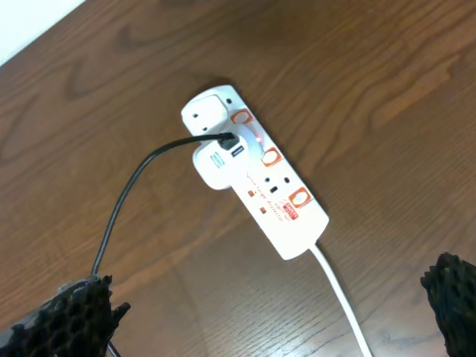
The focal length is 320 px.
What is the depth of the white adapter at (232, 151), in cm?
35.2
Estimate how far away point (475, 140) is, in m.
0.350
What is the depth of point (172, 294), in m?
0.377
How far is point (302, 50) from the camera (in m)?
0.380
